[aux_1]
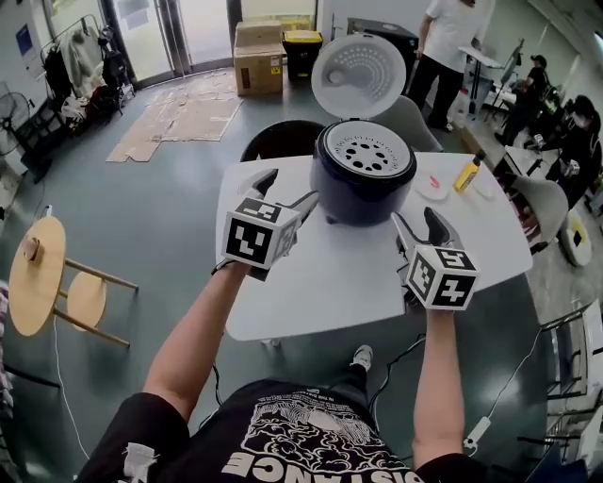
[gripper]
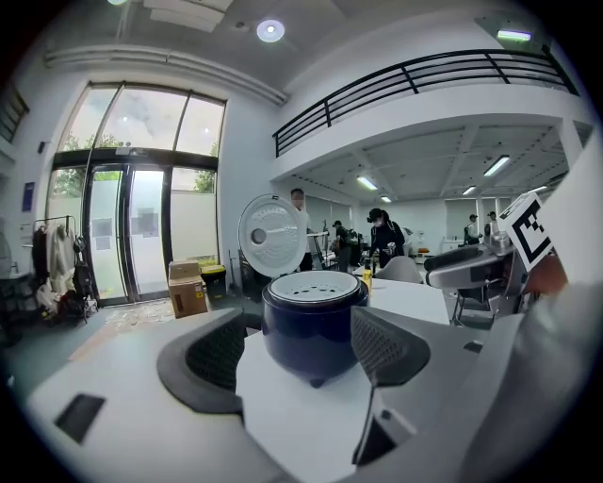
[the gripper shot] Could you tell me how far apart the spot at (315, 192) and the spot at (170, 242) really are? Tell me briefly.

Around 19.0 feet.

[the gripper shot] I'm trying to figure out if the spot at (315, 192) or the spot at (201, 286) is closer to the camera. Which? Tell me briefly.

The closer one is the spot at (201, 286).

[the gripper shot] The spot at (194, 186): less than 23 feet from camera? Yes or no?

yes

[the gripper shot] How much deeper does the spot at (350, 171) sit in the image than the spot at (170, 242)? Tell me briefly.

Around 6.1 feet deeper.

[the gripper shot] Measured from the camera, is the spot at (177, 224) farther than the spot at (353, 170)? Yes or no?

no

